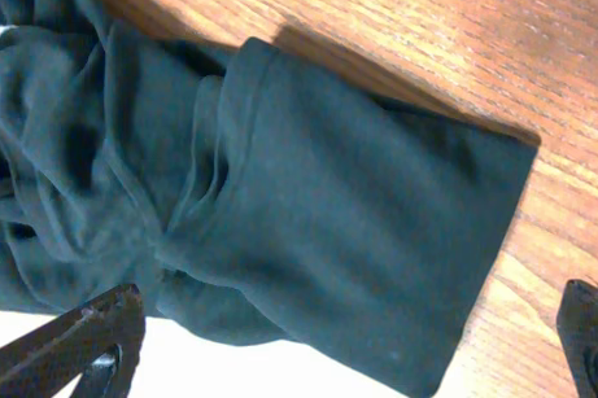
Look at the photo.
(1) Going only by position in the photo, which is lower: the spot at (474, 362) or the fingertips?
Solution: The spot at (474, 362)
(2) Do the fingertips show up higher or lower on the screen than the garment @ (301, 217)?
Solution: Lower
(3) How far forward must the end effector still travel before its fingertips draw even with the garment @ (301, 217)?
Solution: 5.3in
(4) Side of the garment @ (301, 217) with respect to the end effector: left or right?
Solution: Left
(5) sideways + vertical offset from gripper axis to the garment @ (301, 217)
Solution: Left: 1.1in, down: 2.2in
